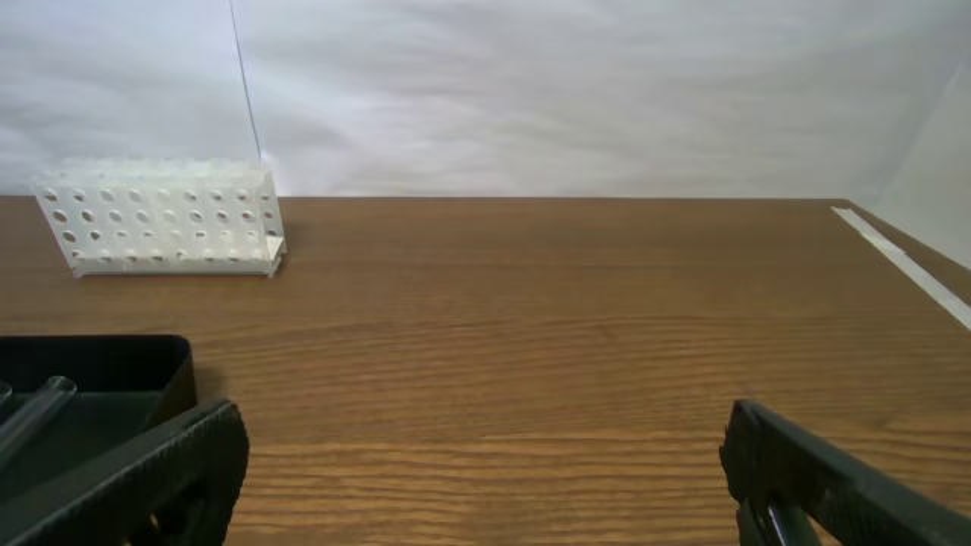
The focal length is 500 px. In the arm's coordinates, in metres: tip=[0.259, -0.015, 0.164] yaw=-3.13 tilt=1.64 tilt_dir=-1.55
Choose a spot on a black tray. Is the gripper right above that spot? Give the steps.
Black tray: pixel (129, 370)
Where the gripper would land: below the picture
Offset right in the picture: about -0.238 m
Offset up in the picture: about 0.158 m
Picture right, in the arm's axes = (cos(yaw), sin(yaw)) = (cos(-3.13), sin(-3.13)) = (-1.000, -0.012)
Picture up, in the arm's axes = (-sin(yaw), cos(yaw)) = (0.012, -1.000)
Move = offset right * picture right + offset up * picture up = -0.238 * (-1.000, -0.012) + 0.158 * (0.012, -1.000) = (0.240, -0.155) m
New position = tip + move = (0.259, -0.015) + (0.240, -0.155) = (0.499, -0.170) m
Length of the move = sqrt(0.240^2 + (-0.155)^2) = 0.286 m
Lined up (within 0.02 m)? 0.286 >= 0.02, so no
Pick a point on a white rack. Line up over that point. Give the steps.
White rack: pixel (170, 217)
Where the gripper would land: below the picture
Offset right in the picture: about -0.292 m
Offset up in the picture: about 0.303 m
Picture right, in the arm's axes = (cos(yaw), sin(yaw)) = (cos(-3.13), sin(-3.13)) = (-1.000, -0.012)
Picture up, in the arm's axes = (-sin(yaw), cos(yaw)) = (0.012, -1.000)
Move = offset right * picture right + offset up * picture up = -0.292 * (-1.000, -0.012) + 0.303 * (0.012, -1.000) = (0.296, -0.299) m
New position = tip + move = (0.259, -0.015) + (0.296, -0.299) = (0.555, -0.314) m
Length of the move = sqrt(0.296^2 + (-0.299)^2) = 0.421 m
Lined up before moving (within 0.02 m)? 0.421 >= 0.02, so no
